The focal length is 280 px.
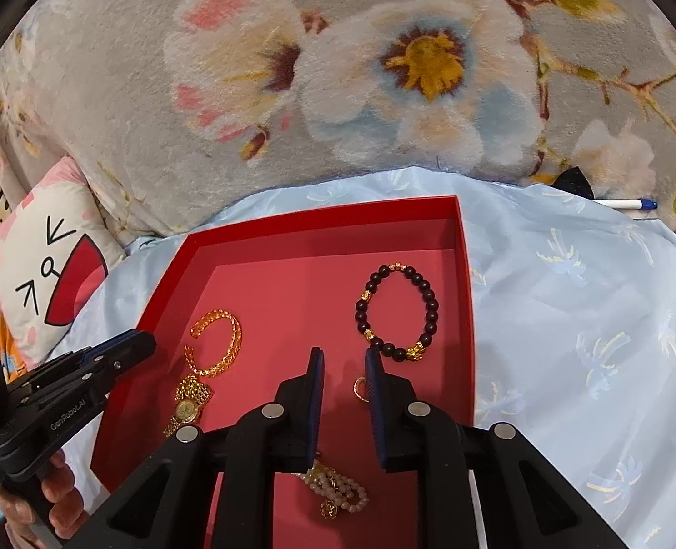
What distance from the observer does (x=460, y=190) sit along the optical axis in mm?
231

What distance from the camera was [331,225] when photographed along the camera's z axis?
0.675 feet

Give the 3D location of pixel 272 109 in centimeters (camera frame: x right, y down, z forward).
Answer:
(-6.6, -16.5, 24.0)

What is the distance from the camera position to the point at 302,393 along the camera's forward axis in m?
0.087

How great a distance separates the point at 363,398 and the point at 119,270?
0.470 meters

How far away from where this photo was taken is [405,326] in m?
0.171

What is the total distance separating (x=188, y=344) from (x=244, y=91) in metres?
0.246

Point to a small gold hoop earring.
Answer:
(359, 389)

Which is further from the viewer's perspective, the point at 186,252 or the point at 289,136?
the point at 289,136

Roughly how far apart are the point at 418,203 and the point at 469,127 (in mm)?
119

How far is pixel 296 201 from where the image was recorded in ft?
1.027

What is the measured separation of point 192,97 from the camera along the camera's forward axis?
9.00 inches

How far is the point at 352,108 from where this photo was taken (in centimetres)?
22.7

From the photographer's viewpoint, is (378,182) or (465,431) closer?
(465,431)

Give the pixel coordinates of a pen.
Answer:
[629,203]

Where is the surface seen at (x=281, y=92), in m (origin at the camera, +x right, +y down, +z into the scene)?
(-0.054, -0.172, 0.222)

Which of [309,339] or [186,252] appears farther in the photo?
[186,252]

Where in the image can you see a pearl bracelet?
(338, 486)

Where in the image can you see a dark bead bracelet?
(397,309)

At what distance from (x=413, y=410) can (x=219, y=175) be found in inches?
13.82

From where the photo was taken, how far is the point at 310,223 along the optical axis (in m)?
0.209
